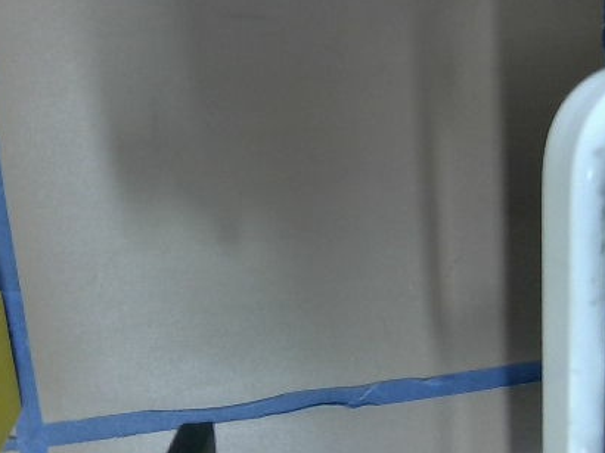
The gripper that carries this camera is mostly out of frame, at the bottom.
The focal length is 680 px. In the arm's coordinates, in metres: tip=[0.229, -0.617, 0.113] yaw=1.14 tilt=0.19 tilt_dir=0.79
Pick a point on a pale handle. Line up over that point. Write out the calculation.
Pale handle: at (604, 106)
Where the gripper would land: (320, 289)
Gap right in the picture ~ 0.028 m
Gap up in the picture ~ 0.079 m
Picture right, in the arm's axes = (cos(yaw), sin(yaw)) = (cos(1.14), sin(1.14)) = (0.418, 0.909)
Picture up, in the arm's axes = (-sin(yaw), cos(yaw)) = (-0.909, 0.418)
Move = gap right * picture right + gap up * picture up = 0.028 * (0.418, 0.909) + 0.079 * (-0.909, 0.418) = (-0.060, 0.058) m
Goal = tip + move = (0.229, -0.617) + (-0.060, 0.058) = (0.169, -0.559) m
Distance to move = sqrt((-0.060)**2 + 0.058**2) = 0.083 m
Lined up already (within 0.02 m)? 0.083 >= 0.02, so no
